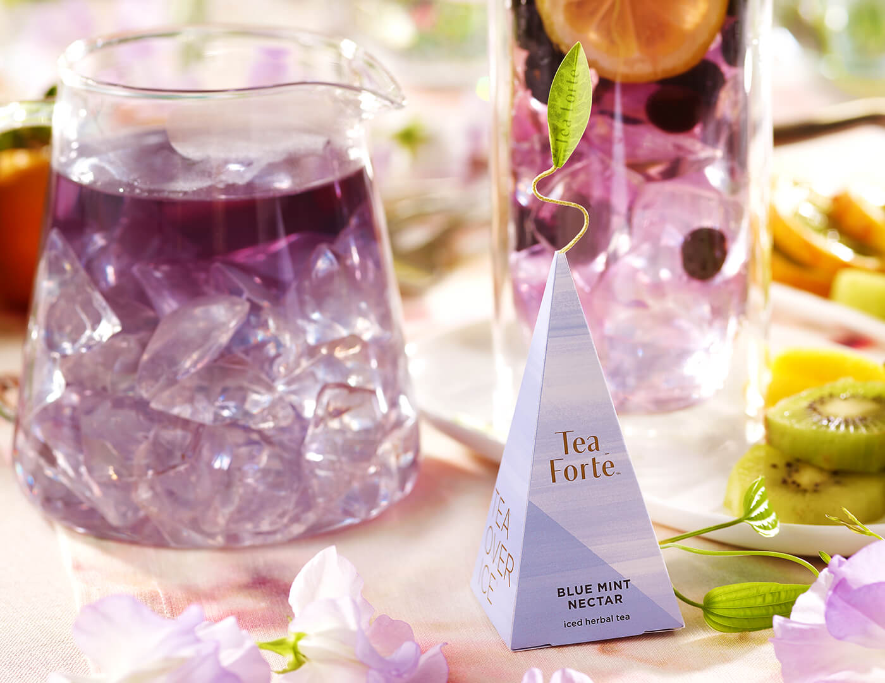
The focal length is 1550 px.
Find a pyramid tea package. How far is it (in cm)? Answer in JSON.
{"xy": [568, 468], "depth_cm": 37.7}
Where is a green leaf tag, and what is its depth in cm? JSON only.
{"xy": [569, 104], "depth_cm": 35.0}
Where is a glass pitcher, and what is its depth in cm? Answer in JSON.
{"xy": [213, 296], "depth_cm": 42.1}
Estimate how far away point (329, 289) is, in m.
0.432
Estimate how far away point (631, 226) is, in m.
0.461
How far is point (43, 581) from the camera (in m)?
0.422
